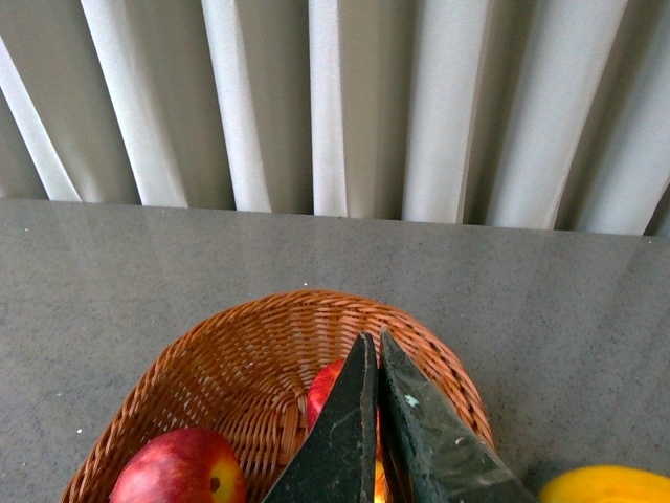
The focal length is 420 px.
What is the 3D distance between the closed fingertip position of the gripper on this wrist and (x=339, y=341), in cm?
26.3

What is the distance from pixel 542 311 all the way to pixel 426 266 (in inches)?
5.48

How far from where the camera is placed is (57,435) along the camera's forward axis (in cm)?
32.5

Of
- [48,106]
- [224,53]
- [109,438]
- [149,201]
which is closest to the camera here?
[109,438]

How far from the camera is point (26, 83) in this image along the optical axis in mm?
524

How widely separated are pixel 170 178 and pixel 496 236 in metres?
0.473

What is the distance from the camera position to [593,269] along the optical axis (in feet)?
1.699

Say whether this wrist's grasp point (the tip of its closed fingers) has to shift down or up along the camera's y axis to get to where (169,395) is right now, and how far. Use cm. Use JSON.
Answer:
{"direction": "down", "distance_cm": 7.6}

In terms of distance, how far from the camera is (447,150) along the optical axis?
1.747 ft

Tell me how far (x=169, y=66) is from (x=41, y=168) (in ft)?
0.909

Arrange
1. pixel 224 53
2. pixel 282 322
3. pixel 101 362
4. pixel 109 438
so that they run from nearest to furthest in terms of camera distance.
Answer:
pixel 109 438
pixel 282 322
pixel 101 362
pixel 224 53

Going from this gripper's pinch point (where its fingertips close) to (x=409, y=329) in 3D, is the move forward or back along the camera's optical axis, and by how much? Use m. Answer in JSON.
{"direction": "forward", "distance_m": 0.221}

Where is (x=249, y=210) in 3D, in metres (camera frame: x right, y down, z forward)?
(-0.127, -0.072, 0.630)

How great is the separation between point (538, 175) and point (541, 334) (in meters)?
0.228

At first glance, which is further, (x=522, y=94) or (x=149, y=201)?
(x=149, y=201)

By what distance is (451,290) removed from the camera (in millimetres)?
480

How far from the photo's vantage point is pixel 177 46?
1.704 feet

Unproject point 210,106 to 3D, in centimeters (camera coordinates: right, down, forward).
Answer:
(-17.0, -20.9, 57.6)

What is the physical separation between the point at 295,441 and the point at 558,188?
0.470 meters

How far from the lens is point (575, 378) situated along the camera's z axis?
37.6cm

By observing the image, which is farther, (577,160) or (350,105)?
(577,160)

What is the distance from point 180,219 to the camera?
0.616m

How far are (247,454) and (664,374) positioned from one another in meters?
0.378

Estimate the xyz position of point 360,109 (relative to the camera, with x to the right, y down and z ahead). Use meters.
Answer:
(0.032, -0.179, 0.505)

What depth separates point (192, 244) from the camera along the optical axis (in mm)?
558

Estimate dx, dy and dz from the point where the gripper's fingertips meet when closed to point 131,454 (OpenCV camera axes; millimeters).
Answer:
(-135, 100, 155)

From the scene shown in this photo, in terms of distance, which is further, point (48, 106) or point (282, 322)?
point (48, 106)
